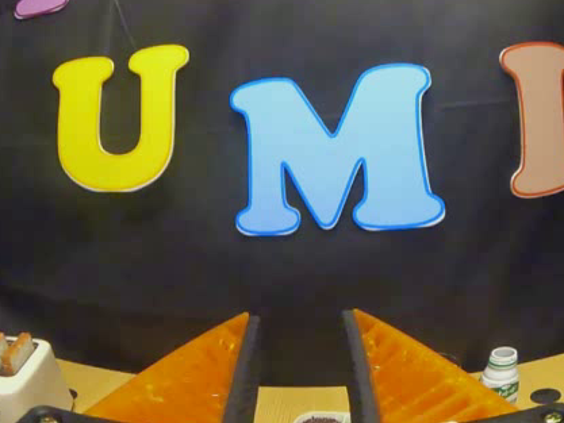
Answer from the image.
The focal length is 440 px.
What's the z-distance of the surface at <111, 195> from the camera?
0.770 m
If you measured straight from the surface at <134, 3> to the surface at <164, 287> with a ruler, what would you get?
0.612 m
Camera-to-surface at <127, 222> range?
0.773 m
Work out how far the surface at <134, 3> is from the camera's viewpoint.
0.721 m
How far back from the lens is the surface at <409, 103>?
0.673 m
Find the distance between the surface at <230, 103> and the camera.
0.718 m
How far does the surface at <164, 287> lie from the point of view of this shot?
0.784 m
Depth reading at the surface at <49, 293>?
0.821 m
